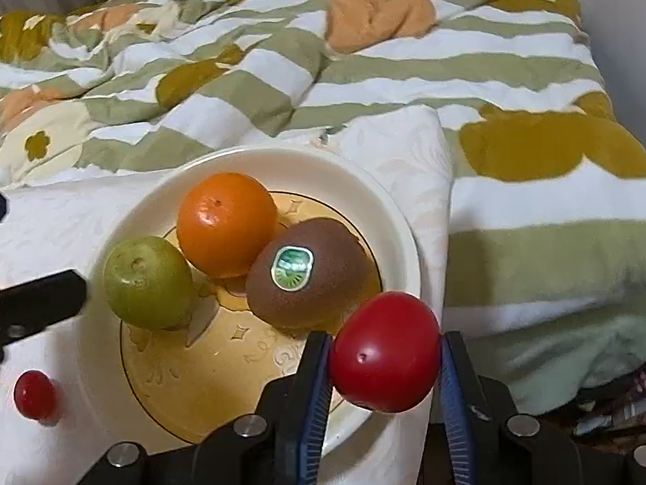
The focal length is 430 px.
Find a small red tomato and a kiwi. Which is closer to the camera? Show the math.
Small red tomato: pixel (382, 364), depth ≈ 10.5 cm
Kiwi: pixel (310, 273), depth ≈ 19.0 cm
Depths: 10.5 < 19.0
Closer: small red tomato
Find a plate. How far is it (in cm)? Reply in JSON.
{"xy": [164, 395], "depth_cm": 19.9}
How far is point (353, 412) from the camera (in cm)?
16.3
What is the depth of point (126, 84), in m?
0.708
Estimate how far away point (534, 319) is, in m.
0.400
